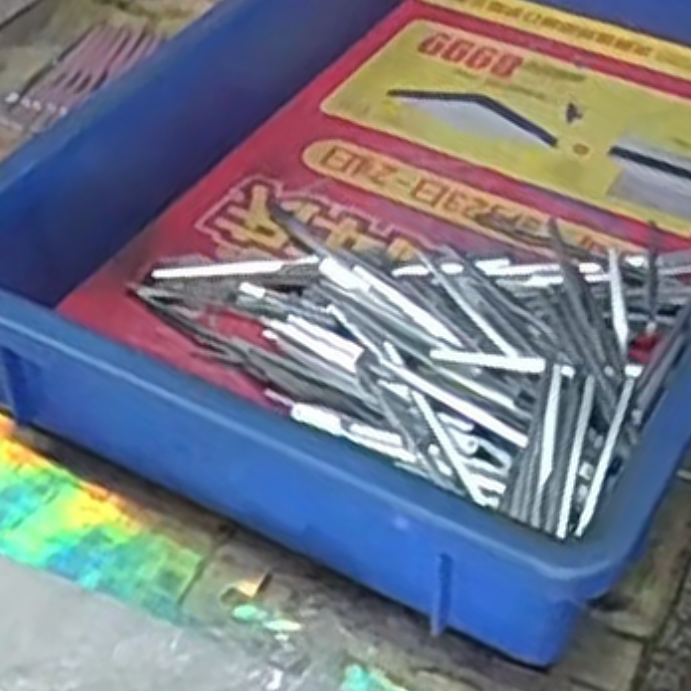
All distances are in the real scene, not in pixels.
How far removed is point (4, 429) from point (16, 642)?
9.8 cm

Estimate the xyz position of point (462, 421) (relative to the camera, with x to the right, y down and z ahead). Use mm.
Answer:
(43, 28, 515)

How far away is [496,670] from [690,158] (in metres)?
0.301

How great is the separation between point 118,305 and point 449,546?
0.222 metres

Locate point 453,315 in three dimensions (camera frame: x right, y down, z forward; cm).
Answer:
(4.3, -1.2, 55.6)

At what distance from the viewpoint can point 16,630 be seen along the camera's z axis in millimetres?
482

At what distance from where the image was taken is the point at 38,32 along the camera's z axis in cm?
76.7

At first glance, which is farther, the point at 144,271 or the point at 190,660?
the point at 144,271

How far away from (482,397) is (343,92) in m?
0.237

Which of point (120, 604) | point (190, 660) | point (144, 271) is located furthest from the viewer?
point (144, 271)

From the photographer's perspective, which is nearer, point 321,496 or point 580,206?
point 321,496

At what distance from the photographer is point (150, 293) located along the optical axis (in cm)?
59.6

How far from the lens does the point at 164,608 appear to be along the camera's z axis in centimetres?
49.3

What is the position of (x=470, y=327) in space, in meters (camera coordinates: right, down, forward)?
(0.050, -0.007, 0.550)

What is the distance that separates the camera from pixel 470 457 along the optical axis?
513 mm

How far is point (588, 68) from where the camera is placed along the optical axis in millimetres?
724

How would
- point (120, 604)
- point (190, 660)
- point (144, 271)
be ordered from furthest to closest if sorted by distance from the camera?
1. point (144, 271)
2. point (120, 604)
3. point (190, 660)

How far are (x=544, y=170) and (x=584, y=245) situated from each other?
2.42 inches

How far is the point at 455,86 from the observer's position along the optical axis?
0.707 m

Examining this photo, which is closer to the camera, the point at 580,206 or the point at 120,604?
the point at 120,604

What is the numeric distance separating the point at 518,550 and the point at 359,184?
27.9cm

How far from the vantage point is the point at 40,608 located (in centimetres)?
48.8

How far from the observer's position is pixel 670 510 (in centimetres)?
51.7
